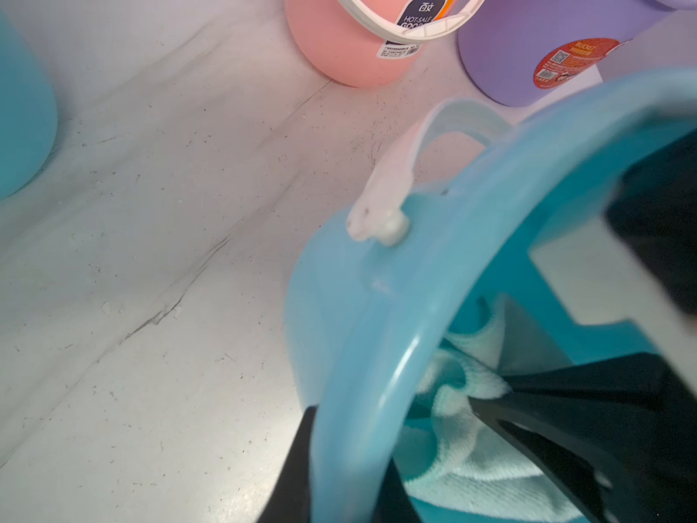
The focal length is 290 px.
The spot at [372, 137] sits 36.0 cm from the camera.
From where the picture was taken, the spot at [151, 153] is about 28.4 cm away.
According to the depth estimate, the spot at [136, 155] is 28.0 cm from the camera.
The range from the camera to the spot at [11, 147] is 21.1 cm.
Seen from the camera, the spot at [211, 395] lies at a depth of 26.3 cm.
